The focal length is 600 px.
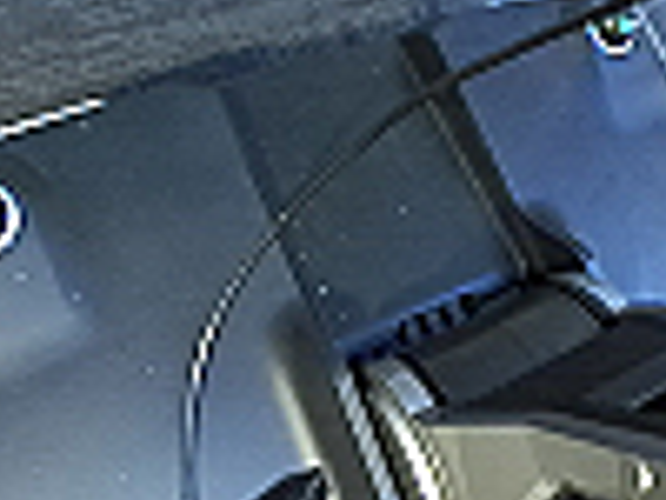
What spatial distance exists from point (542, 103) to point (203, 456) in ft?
1.28

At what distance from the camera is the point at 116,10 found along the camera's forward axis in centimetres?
70.5

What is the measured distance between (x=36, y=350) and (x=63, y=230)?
3.06 inches

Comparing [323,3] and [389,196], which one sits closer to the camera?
[389,196]

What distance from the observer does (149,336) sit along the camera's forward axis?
40.2 cm

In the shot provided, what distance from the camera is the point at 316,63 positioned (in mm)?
526

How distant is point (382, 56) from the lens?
539mm

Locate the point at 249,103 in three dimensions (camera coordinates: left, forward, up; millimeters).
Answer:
(67, 504, 121)

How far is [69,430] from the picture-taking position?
381mm

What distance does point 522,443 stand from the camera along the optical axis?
0.807 ft

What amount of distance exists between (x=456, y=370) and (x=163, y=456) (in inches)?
7.52

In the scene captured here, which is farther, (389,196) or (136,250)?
(389,196)

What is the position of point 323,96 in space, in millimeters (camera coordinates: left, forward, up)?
(7, 516, 131)

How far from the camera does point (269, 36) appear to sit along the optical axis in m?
0.75

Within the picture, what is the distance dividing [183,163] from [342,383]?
193mm

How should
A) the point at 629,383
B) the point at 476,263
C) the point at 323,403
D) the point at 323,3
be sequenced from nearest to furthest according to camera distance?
the point at 629,383
the point at 323,403
the point at 476,263
the point at 323,3

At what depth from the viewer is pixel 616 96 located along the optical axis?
523mm

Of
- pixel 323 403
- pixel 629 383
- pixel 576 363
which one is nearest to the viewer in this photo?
pixel 629 383

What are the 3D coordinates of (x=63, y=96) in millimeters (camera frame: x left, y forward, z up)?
(289, 680, 166)

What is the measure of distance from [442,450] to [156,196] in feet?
0.84

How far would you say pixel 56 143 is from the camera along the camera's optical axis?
423 mm

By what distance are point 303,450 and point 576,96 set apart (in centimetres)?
37.7

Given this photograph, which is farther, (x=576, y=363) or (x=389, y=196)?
(x=389, y=196)
